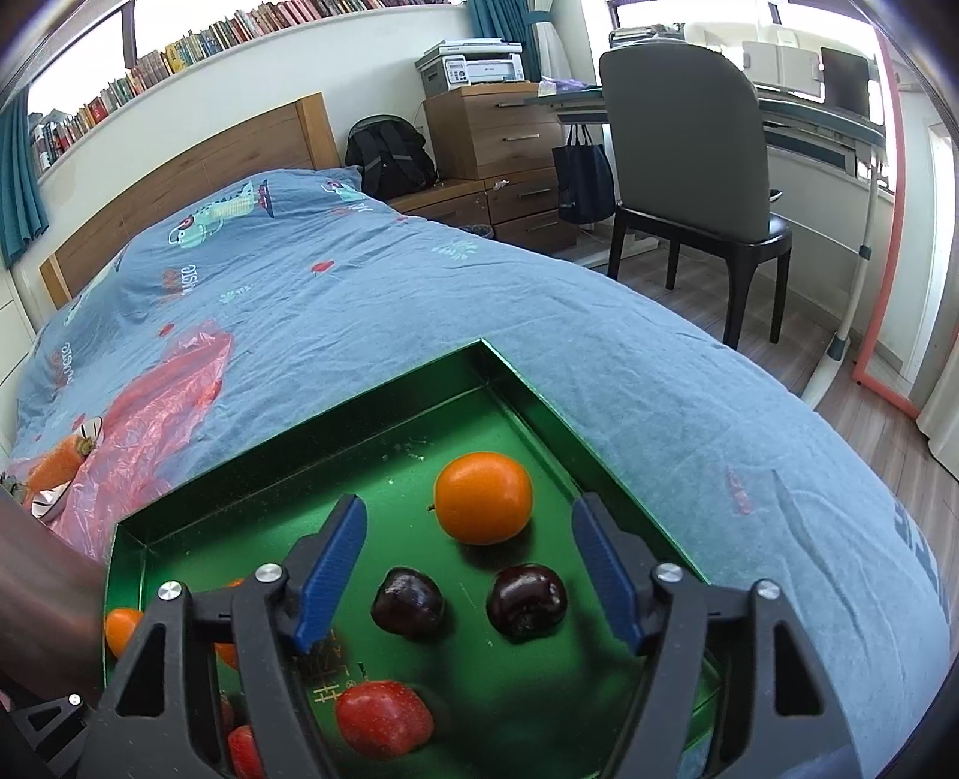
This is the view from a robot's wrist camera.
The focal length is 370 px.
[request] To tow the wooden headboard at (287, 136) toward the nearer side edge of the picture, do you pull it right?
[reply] no
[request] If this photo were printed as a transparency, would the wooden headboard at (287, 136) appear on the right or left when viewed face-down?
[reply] right
